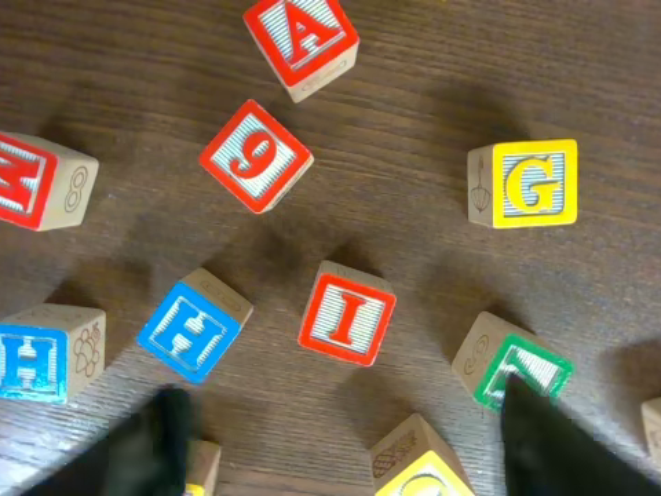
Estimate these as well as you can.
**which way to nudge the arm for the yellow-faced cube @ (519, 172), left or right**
right

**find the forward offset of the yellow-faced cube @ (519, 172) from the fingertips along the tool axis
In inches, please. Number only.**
3.4

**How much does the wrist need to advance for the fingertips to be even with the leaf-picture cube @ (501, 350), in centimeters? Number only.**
6.5

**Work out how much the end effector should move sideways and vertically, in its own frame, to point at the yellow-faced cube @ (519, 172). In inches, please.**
right by 2.7; up by 1.0

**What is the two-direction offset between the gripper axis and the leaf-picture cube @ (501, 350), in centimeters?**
right by 6.7; down by 3.8

